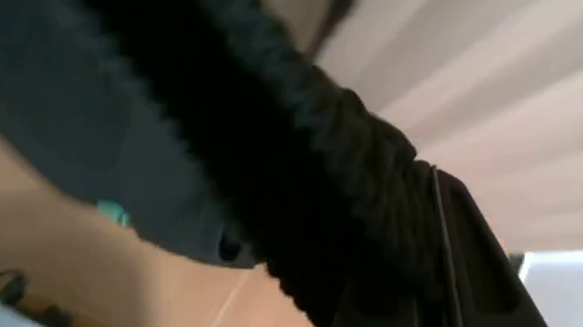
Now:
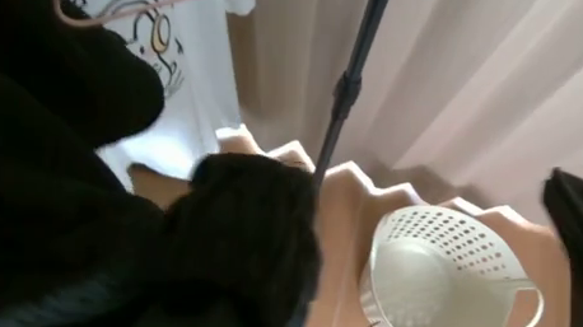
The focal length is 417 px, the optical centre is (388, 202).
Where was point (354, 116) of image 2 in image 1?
[353, 57]
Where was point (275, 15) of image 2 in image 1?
out of view
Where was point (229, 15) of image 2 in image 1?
out of view
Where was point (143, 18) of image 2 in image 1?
out of view
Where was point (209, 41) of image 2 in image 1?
out of view
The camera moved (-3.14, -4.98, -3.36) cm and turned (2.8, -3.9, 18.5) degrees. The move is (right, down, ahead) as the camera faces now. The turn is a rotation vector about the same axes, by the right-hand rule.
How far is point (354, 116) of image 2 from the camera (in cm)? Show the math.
Match in image 1: (353, 57)
Lens distortion: small
With the camera's turn undone = (353, 57) rotated by (-2.8, 3.9, -18.5) degrees = (341, 94)
Disparity in y = 94 − 116 = -22 px
Pixels from centre = 94 − 202 = -108 px
Depth = (focal length × move down − pixels from centre × move ahead) ÷ disparity = (417 × (-4.98) − (-108) × (-3.36)) ÷ (-22) = (-2076.66 − 362.88) ÷ (-22) = -2439.54 ÷ (-22) = 110.9 cm
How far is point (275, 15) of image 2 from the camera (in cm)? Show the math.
Match in image 1: out of view, so can't triangulate
Depth ≈ 79.9 cm
